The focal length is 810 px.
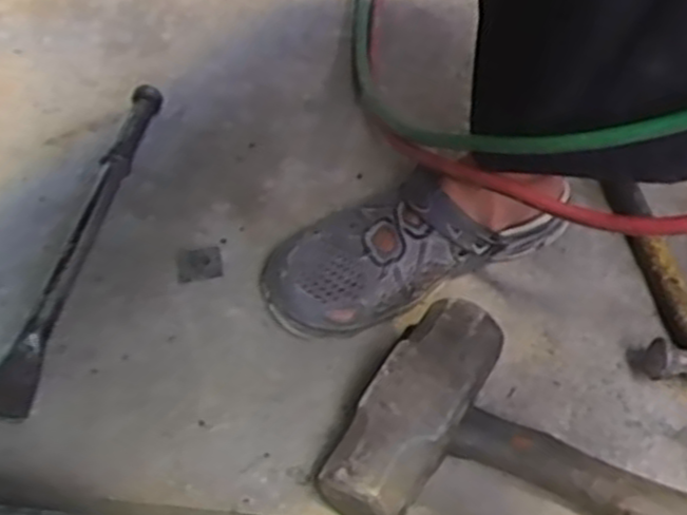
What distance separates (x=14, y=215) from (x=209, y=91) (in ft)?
0.710

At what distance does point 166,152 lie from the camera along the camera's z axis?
75.4 cm

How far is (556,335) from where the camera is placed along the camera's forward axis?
0.612 metres

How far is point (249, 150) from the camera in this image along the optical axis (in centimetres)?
76.1

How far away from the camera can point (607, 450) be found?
0.549 m

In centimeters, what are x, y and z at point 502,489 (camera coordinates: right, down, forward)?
(10.6, 15.4, 53.3)

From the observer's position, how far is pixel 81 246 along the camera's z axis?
0.675 metres

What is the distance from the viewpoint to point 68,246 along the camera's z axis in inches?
26.68

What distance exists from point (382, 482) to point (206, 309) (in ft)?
0.726

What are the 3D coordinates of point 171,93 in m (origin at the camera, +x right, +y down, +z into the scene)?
(-0.167, -0.159, 0.791)

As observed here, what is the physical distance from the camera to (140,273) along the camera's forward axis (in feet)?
2.171

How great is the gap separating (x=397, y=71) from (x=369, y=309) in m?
0.315

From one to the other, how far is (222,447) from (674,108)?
14.83 inches

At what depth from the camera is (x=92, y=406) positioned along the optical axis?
58.8 cm

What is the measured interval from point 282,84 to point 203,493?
1.400ft

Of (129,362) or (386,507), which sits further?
(129,362)

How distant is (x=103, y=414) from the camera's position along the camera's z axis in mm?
584

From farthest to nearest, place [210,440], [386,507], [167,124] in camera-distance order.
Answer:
[167,124] → [210,440] → [386,507]

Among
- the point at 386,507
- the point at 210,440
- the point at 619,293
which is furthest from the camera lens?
the point at 619,293

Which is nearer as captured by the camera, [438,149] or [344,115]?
[438,149]

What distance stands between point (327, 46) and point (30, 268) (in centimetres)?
38.1

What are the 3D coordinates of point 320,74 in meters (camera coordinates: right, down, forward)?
(-0.024, -0.188, 0.830)

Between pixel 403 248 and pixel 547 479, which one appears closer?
pixel 547 479
